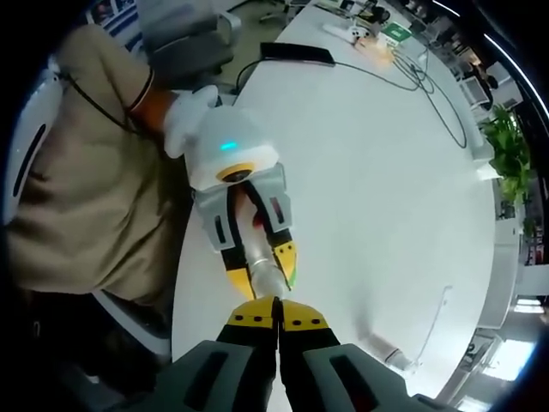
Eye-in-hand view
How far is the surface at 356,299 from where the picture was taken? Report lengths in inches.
It's 9.5 inches away.
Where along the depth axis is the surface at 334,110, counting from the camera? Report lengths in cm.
Roughly 27.9 centimetres from the viewpoint.
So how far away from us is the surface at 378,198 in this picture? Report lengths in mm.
Roughly 268 millimetres.
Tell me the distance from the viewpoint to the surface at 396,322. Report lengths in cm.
About 24.9 centimetres.
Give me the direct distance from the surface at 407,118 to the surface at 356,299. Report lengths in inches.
It's about 16.5 inches.
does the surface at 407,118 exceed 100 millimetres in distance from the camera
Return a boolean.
True
